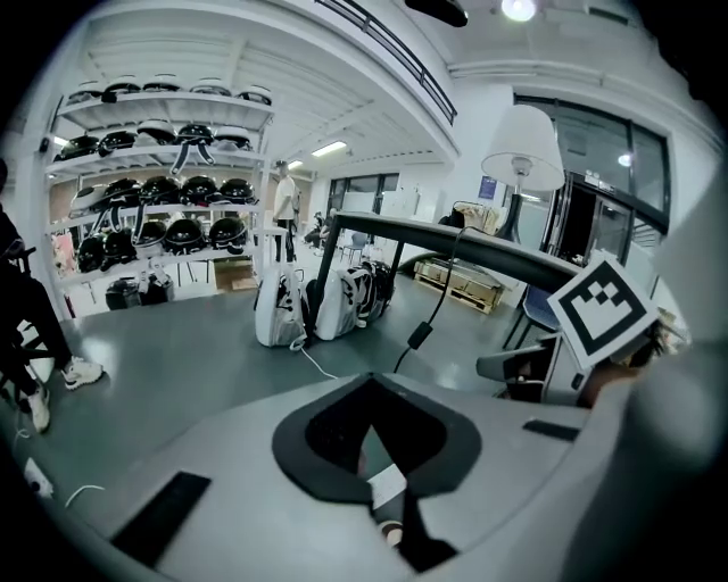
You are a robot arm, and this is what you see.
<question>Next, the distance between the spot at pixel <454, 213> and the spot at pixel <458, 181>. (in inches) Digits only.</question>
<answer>31.4</answer>
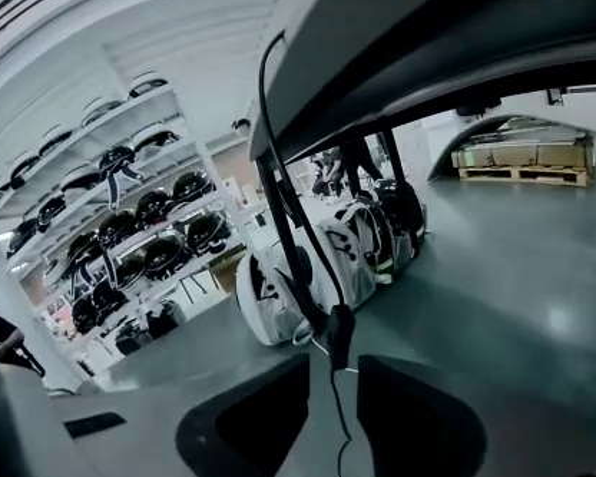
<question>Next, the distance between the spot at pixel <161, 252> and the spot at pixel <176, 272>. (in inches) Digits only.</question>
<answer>7.9</answer>
